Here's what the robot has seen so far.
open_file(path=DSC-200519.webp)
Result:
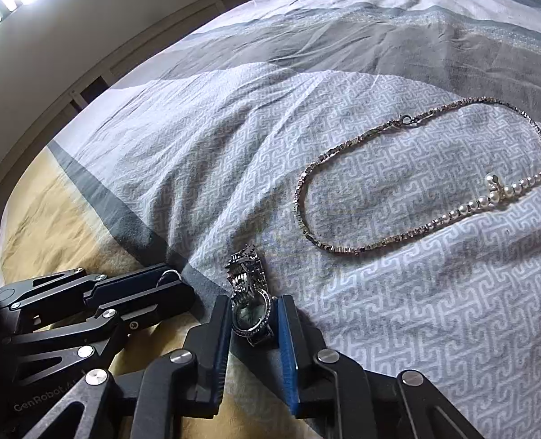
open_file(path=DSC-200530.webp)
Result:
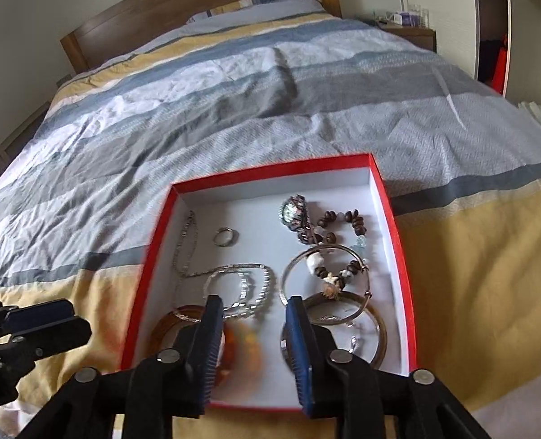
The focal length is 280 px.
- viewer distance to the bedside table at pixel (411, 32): 47.1 in
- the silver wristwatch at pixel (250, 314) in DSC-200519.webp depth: 4.3 in
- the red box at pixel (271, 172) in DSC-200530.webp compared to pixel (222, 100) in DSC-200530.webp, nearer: the red box at pixel (271, 172) in DSC-200530.webp
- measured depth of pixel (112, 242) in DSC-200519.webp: 6.4 in
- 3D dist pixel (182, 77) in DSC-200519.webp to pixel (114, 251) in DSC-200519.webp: 11.3 in
